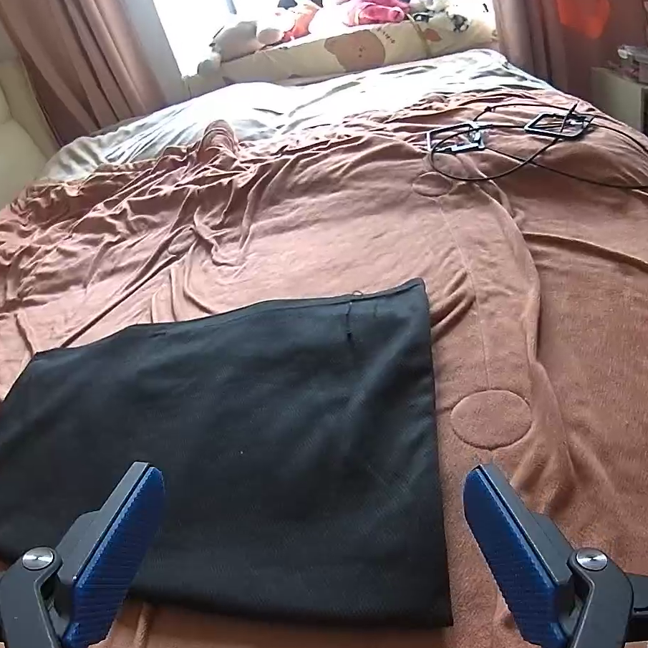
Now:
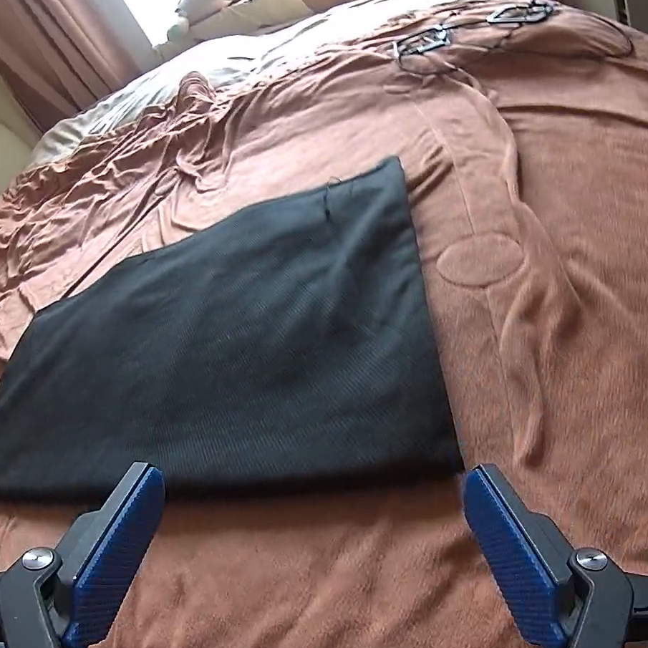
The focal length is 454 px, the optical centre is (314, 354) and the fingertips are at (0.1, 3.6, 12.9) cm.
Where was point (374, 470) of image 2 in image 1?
[375, 618]
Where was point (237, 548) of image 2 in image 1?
out of view
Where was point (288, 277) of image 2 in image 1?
[305, 400]
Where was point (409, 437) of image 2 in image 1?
[410, 594]
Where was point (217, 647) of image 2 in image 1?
out of view
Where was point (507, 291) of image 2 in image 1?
[512, 456]
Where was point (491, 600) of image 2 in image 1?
out of view
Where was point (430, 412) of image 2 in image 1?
[432, 573]
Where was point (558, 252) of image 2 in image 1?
[563, 422]
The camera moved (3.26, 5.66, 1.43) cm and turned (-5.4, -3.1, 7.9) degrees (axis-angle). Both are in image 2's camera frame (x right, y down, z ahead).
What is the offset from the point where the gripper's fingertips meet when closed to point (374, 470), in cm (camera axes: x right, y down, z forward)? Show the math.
Same point in image 1: (375, 618)
Lens distortion: too large to triangulate
Depth by eye ≈ 20.0 cm
Right of the camera ≈ 2.7 cm
Down from the camera ≈ 5.3 cm
From the fingertips = (right, down, depth) − fingertips = (2.7, 5.3, 20.0) − (0.1, 3.6, 12.9) = (2.6, 1.7, 7.1) cm
Is that point where the fingertips would close? no
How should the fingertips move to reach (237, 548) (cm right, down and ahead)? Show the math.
Same point in image 1: out of view, so can't triangulate
Depth by eye ≈ 21.1 cm
Right of the camera ≈ -3.9 cm
Down from the camera ≈ 9.7 cm
From the fingertips = (right, down, depth) − fingertips = (-3.9, 9.7, 21.1) − (0.1, 3.6, 12.9) = (-4.0, 6.1, 8.2) cm
Is that point where the fingertips would close? no
